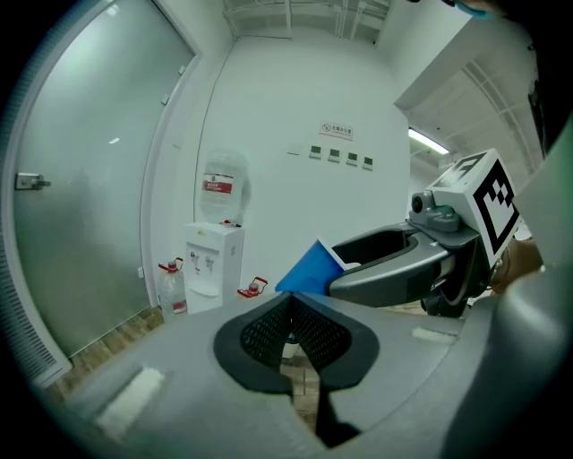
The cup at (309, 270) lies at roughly 0.12 metres from the camera.
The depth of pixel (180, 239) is 0.95 metres.
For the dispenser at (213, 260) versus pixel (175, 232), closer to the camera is the dispenser at (213, 260).
